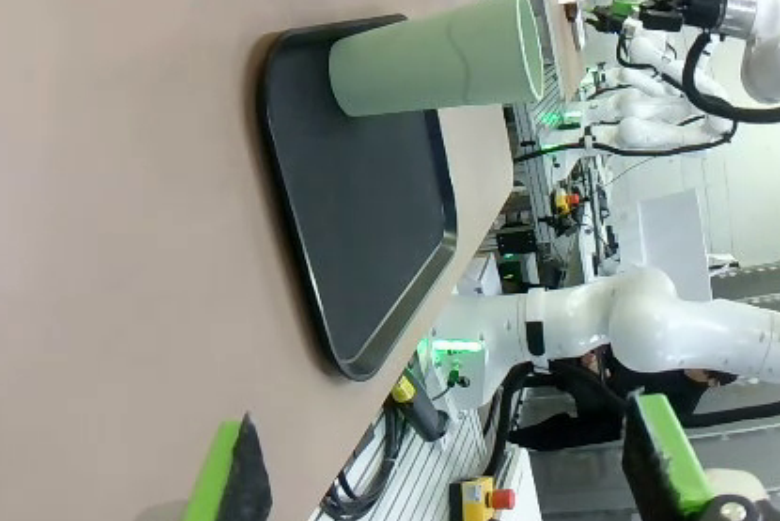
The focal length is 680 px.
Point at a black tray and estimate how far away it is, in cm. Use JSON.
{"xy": [354, 232], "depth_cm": 53.8}
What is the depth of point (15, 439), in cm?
21.6
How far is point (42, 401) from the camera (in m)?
0.234
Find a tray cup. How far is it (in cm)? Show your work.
Position in the image: (433, 59)
Edges: (429, 17), (440, 107)
Span in the image = √((440 − 429)² + (107 − 17)²) = 91 px
Physical span ≈ 6.8 cm
Distance = focal length × physical span ÷ span in the image = 680 × 6.8 ÷ 91 = 50.8 cm
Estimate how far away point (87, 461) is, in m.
0.249
